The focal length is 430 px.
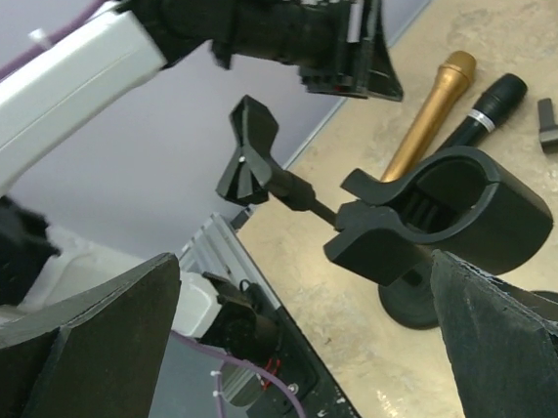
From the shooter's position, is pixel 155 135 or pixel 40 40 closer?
pixel 40 40

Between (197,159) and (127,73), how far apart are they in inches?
16.17

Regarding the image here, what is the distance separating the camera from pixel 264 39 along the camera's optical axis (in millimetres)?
379

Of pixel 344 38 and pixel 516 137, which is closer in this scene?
pixel 344 38

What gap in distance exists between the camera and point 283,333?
59.5 cm

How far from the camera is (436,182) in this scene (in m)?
0.184

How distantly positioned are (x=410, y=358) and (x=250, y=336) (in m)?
0.192

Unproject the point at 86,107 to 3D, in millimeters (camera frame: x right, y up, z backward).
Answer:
(-146, 77, -331)

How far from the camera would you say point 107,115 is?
64.0 cm

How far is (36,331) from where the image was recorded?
3.07 inches

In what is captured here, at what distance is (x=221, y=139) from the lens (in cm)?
74.3

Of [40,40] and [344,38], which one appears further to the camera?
[344,38]

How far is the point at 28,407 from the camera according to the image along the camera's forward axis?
7.2 cm

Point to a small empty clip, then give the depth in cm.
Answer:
[251,155], 29.2 cm

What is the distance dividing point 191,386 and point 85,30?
541 mm

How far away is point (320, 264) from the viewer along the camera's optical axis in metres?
0.620

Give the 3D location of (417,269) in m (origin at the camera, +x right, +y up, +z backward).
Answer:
(0.165, -0.071, -0.493)

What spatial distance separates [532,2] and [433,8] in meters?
0.164
